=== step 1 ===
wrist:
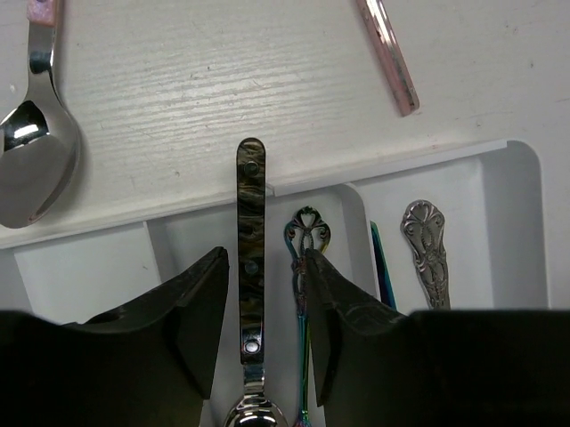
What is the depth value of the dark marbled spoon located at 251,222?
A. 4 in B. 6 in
B.
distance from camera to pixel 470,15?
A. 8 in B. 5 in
A.
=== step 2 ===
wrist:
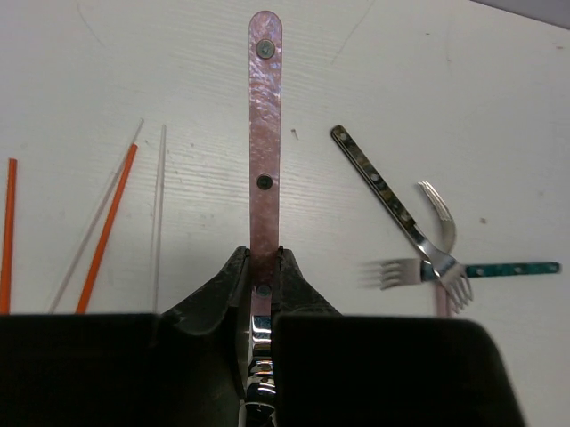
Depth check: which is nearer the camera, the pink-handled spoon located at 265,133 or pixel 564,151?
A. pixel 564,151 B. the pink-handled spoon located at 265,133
B.
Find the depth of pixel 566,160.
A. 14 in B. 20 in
A.
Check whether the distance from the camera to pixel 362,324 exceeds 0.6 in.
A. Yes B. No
A.
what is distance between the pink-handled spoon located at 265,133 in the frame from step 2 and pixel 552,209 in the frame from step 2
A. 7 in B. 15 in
B.
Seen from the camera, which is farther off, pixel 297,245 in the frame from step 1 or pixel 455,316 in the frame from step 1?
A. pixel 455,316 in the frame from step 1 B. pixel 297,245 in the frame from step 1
B.
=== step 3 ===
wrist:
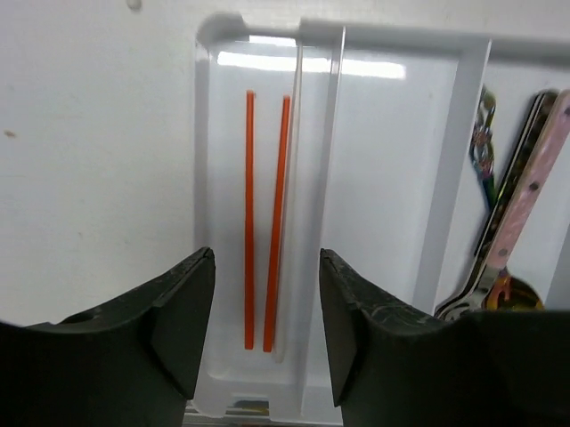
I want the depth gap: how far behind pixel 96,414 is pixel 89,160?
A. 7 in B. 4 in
A.
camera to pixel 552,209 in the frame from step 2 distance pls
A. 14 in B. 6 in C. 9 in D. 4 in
A.
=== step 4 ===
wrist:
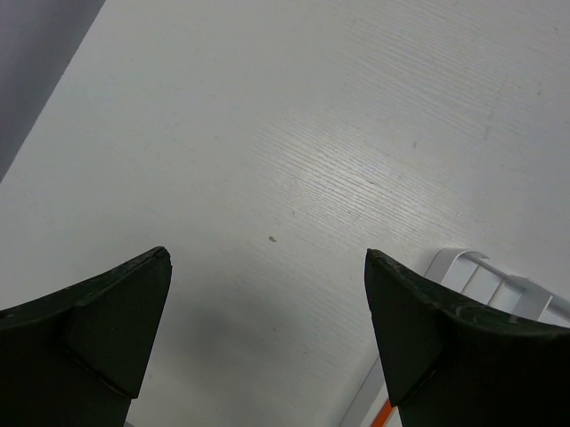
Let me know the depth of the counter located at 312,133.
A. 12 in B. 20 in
A.
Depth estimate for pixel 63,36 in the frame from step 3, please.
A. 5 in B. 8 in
B.
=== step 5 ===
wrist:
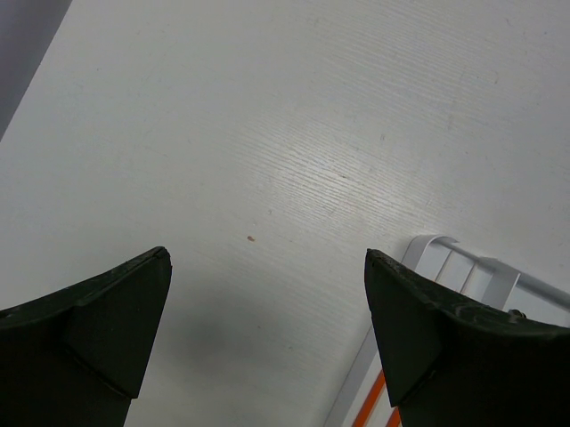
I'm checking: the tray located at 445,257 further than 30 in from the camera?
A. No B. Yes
A.
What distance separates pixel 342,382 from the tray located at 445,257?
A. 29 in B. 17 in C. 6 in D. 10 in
C.
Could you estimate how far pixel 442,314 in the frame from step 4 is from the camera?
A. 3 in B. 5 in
A.
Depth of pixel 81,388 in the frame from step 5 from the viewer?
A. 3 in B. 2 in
A.
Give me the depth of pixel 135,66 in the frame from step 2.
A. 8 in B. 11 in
B.
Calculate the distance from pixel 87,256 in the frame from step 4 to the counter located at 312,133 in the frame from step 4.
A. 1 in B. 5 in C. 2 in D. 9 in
D.
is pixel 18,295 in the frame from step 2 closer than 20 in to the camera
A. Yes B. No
A.
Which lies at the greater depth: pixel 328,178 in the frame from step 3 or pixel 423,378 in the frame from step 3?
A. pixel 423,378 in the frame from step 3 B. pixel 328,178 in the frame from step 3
B.
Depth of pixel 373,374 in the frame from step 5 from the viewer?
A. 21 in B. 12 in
B.
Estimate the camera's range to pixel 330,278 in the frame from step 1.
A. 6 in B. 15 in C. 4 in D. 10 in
C.
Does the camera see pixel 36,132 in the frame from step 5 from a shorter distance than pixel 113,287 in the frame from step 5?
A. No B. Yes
A.
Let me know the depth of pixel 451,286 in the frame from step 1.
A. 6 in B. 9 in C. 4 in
B.
